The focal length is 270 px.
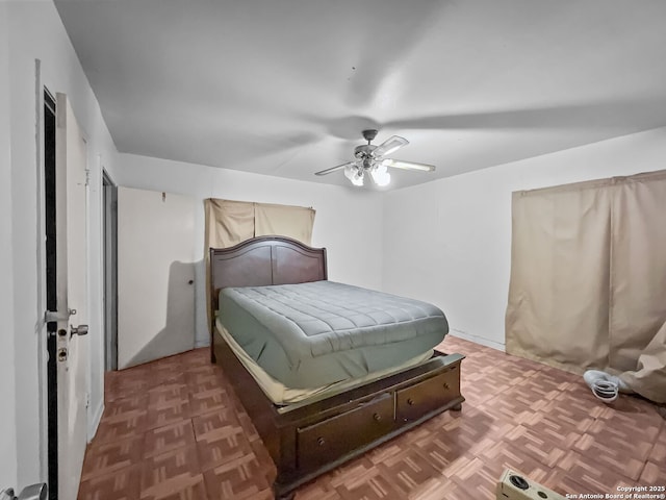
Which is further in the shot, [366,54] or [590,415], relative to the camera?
[590,415]

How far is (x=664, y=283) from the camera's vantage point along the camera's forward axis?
2.32 meters

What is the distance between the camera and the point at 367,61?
1.53 m

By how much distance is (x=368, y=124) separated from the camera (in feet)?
7.57

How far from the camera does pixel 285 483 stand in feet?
4.70

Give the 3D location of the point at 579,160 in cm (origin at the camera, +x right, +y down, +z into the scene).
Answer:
(254, -92, 283)

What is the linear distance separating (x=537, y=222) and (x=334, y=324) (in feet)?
9.01

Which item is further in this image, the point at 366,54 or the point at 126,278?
the point at 126,278

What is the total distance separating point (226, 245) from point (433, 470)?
10.4 feet

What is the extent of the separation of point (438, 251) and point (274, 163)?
2.74m

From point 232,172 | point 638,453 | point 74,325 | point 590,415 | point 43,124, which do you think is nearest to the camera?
point 43,124

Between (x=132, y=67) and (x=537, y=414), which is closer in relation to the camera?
(x=132, y=67)

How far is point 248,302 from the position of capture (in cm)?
244

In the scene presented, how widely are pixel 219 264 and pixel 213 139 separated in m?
1.41

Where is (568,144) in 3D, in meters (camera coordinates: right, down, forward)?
(2.37, -1.06, 2.75)

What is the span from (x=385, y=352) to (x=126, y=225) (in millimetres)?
2943

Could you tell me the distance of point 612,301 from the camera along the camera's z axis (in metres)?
2.57

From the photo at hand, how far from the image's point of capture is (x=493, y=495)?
1.48 metres

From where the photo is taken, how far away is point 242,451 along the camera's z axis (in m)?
1.76

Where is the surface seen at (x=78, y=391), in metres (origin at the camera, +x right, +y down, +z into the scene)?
(-1.26, 0.70, 1.36)

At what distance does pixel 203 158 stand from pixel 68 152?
7.82ft

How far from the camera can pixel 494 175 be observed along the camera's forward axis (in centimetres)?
351

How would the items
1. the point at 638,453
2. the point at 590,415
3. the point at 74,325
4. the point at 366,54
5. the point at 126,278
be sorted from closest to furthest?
the point at 74,325 → the point at 366,54 → the point at 638,453 → the point at 590,415 → the point at 126,278
